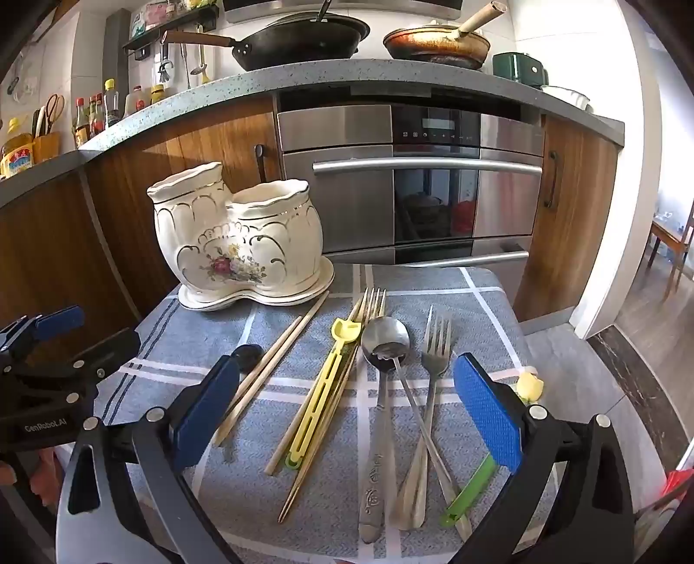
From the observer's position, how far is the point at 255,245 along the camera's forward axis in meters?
0.218

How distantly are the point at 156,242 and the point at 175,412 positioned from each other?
1.816ft

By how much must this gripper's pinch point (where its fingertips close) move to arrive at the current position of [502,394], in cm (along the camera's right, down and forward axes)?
(5.3, 0.1, -5.6)

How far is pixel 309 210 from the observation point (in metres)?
0.239

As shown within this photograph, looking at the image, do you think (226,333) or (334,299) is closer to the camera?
(226,333)

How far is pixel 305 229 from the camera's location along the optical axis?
0.232 m

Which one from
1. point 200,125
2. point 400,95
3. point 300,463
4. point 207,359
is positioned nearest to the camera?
point 300,463

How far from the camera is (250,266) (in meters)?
0.231

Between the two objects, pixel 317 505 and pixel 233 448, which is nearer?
pixel 317 505

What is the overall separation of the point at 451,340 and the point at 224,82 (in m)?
0.484

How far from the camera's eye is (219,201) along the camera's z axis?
22.2 centimetres

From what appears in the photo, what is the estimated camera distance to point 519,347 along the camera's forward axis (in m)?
0.197

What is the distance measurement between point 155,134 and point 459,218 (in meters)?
0.647

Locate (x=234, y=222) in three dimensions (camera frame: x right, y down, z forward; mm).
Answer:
(-96, -55, 219)

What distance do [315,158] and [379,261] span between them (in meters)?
0.248

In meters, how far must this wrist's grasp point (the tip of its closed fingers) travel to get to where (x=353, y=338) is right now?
0.094

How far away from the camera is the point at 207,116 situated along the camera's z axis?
1.179 feet

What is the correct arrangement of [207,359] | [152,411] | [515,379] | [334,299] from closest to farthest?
1. [152,411]
2. [515,379]
3. [207,359]
4. [334,299]

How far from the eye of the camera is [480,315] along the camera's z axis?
0.781ft

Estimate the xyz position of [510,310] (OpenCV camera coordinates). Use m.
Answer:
(0.175, 0.028, 0.240)

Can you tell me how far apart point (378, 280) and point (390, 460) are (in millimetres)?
201

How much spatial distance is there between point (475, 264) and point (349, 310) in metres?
0.401

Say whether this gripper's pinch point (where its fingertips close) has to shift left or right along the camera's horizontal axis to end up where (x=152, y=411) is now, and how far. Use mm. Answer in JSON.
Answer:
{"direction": "left", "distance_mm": 61}

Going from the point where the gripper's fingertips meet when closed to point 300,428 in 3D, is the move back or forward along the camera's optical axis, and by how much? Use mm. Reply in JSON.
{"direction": "forward", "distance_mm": 28}

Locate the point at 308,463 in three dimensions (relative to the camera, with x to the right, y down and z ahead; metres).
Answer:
(-0.022, 0.112, 0.139)

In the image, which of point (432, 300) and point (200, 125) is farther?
point (200, 125)

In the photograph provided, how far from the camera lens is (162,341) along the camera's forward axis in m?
0.241
